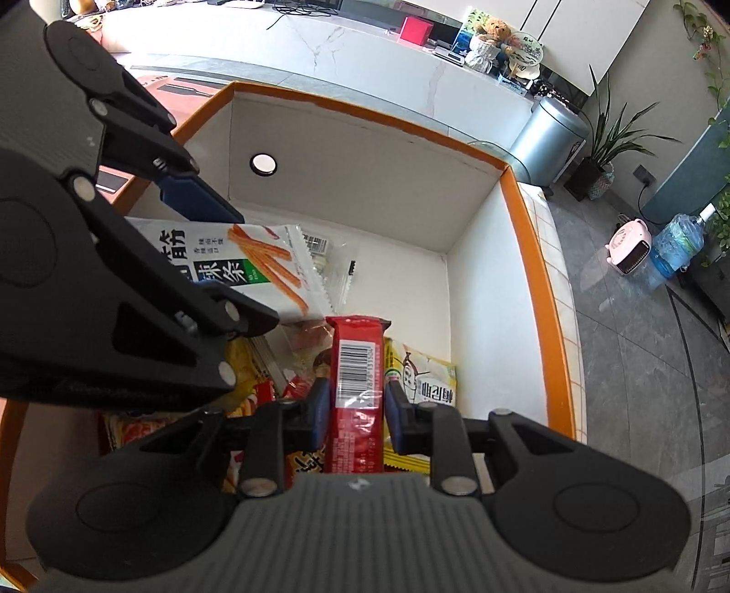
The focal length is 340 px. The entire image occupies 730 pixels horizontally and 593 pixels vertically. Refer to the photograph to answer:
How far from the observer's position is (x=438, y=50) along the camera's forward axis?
1.23m

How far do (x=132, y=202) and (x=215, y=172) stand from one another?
11.3 cm

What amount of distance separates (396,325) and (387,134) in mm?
140

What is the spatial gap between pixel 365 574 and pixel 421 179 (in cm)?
25.5

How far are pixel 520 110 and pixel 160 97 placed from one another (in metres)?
1.47

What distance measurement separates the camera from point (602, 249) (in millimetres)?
1300

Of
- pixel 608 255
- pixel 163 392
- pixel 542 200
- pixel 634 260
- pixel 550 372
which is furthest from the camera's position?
pixel 608 255

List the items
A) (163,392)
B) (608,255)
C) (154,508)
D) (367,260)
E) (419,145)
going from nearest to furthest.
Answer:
1. (154,508)
2. (163,392)
3. (419,145)
4. (367,260)
5. (608,255)

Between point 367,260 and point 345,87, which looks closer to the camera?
point 367,260

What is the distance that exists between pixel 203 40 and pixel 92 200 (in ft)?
6.24

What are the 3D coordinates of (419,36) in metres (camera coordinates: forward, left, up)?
(1.192, -0.278, 1.248)

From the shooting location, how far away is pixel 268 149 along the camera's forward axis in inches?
9.34

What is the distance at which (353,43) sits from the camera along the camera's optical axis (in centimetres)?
118.1

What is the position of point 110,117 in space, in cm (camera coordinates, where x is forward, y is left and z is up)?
(7.7, 8.2, 6.3)

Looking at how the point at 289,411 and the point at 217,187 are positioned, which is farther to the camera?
the point at 217,187

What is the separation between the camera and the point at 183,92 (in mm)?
359

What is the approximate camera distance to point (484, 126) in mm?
1359

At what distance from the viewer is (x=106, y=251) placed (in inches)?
2.57

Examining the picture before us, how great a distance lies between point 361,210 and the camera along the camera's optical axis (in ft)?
0.92

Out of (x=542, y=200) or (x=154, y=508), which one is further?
(x=542, y=200)

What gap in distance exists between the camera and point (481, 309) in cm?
22.9

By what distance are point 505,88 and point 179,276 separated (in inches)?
63.55

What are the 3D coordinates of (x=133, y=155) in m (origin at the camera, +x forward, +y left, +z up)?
(0.099, 0.085, 0.057)
